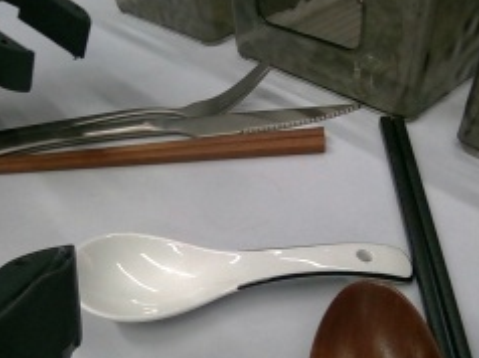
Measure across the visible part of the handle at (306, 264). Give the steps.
Physical size ≈ 6.6 cm
Opposite edges: (239, 267), (408, 261)
Apparent size = √((408 - 239)² + (267 - 261)²) = 169 px
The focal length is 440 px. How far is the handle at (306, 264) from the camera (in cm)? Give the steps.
Depth = focal length × physical size / apparent size = 440 × 6.6 / 169 = 17.2 cm
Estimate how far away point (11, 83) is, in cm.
20.4
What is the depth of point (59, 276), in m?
0.073
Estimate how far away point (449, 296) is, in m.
0.158
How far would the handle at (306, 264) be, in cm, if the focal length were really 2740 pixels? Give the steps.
Depth = focal length × physical size / apparent size = 2740 × 6.6 / 169 = 107.0 cm
